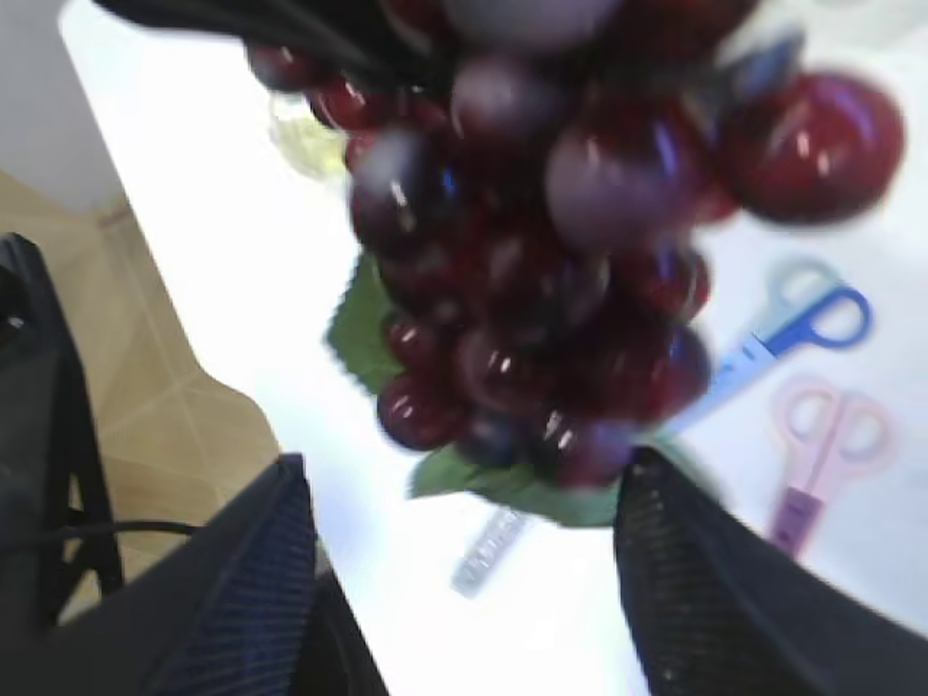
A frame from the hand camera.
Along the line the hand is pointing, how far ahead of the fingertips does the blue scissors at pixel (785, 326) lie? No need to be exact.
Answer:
23 cm
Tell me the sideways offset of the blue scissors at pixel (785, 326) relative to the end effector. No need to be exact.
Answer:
17 cm to the right
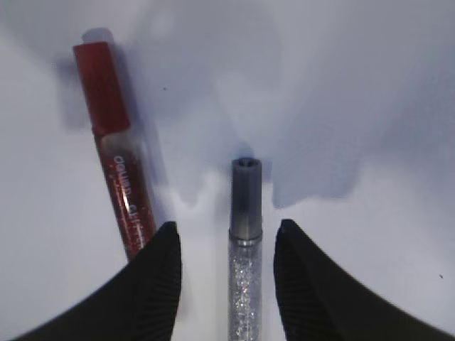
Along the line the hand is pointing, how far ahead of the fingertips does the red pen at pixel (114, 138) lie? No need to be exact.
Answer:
2 cm
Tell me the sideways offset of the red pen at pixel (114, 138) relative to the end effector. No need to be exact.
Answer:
4 cm to the left
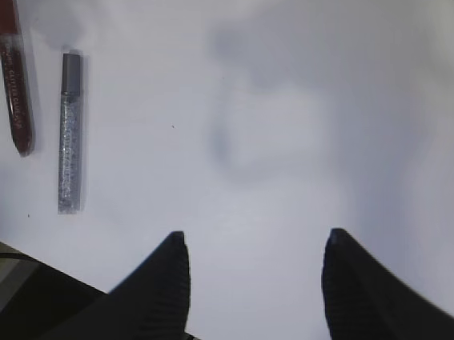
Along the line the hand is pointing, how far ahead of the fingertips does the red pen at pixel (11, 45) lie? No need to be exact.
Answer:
22 cm
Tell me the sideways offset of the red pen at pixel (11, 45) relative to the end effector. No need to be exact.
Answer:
19 cm to the left
